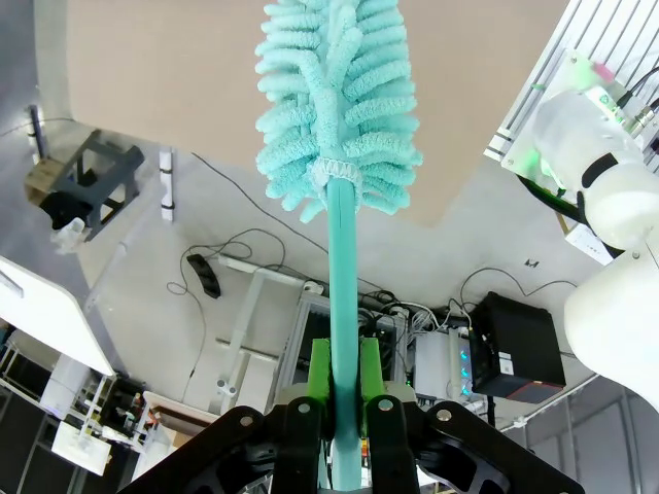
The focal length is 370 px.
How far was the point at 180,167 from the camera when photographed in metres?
1.64

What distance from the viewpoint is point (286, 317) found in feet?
7.62

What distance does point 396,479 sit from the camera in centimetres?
7.5

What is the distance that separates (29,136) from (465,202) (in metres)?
2.38

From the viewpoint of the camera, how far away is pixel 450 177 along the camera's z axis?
47.3 cm

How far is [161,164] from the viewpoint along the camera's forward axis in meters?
1.61

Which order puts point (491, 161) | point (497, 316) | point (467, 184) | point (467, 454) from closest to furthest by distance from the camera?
point (467, 454) → point (491, 161) → point (467, 184) → point (497, 316)

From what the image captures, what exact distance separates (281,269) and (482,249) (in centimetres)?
104.6

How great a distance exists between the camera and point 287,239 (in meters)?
1.85

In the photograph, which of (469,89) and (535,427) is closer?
(469,89)

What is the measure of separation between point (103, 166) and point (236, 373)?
1808mm

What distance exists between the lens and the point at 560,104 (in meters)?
0.46

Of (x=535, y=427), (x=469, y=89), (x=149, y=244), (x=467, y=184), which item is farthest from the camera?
(x=535, y=427)

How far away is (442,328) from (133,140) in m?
1.94

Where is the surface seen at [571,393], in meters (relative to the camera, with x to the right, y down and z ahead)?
(2.086, 1.227, 2.657)

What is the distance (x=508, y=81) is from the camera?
0.37 metres

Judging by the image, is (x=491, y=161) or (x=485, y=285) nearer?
(x=491, y=161)

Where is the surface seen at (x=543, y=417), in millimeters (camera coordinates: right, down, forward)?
(1946, 1523, 2875)

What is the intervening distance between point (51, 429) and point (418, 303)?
667.3 centimetres

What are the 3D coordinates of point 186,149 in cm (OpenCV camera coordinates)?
(-21.0, -14.9, 49.2)

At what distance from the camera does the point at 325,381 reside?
0.12 meters

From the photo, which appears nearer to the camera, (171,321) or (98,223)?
(98,223)

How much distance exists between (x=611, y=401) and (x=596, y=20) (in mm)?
2977
